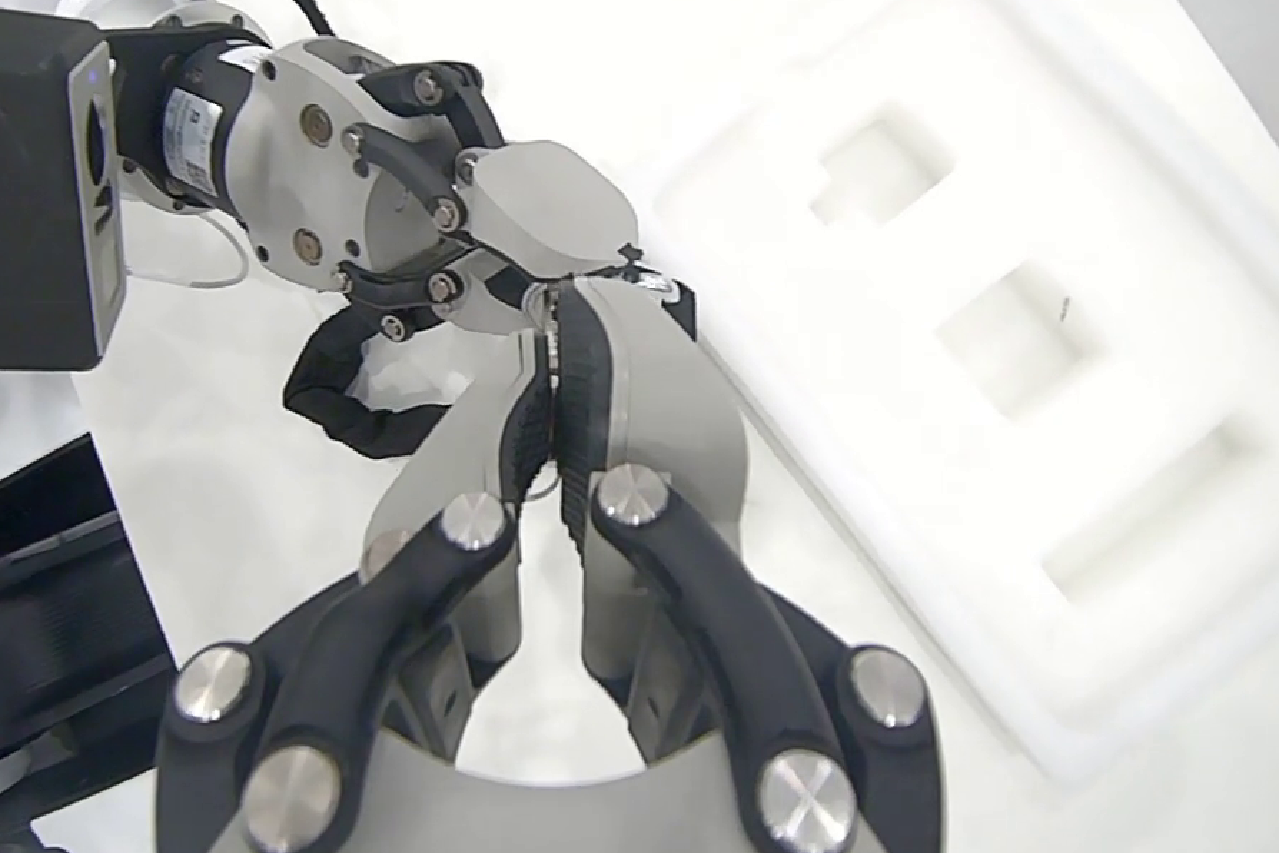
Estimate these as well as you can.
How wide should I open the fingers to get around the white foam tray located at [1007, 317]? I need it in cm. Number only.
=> 20.7
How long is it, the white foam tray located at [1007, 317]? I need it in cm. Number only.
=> 29.9
